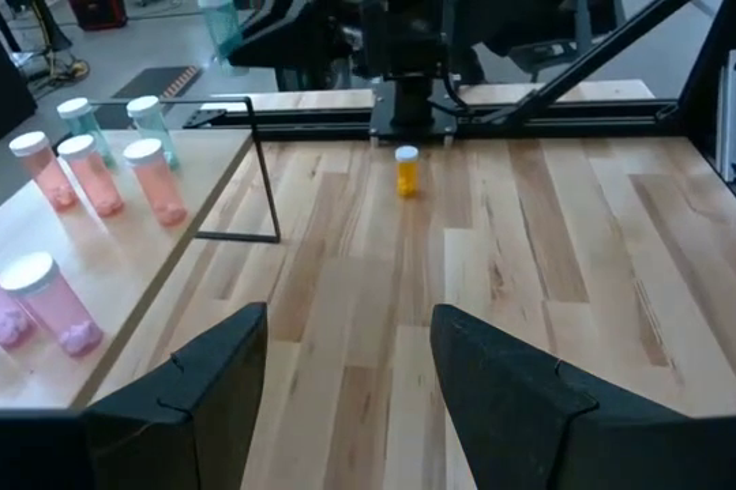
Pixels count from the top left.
Prompt: Toward which side edge of the image should the pink bottle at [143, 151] be moved to line up with the gripper?
Response: right

Prompt: In which vertical direction within the image would the gripper move toward the pink bottle?
Response: up

